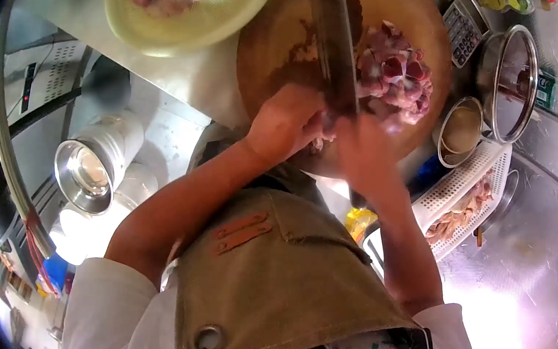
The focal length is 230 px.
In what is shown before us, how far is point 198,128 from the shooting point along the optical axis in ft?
3.967

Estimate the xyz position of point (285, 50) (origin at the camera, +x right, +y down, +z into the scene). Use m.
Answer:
(0.006, -0.177, 0.289)

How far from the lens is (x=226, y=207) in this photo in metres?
0.296

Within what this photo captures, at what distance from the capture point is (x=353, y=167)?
0.862ft

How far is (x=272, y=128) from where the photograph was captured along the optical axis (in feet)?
0.937

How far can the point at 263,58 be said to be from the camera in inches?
11.56

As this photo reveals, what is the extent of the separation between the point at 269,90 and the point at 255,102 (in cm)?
2.8

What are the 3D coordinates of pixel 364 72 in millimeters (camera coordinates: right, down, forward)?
(132, -164, 314)

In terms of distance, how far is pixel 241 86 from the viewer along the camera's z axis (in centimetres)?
31.4

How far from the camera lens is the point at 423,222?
47.3 cm

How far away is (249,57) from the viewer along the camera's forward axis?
0.292 meters

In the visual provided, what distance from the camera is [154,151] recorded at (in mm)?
1116

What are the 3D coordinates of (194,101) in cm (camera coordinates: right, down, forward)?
(-14.5, -12.0, 34.8)
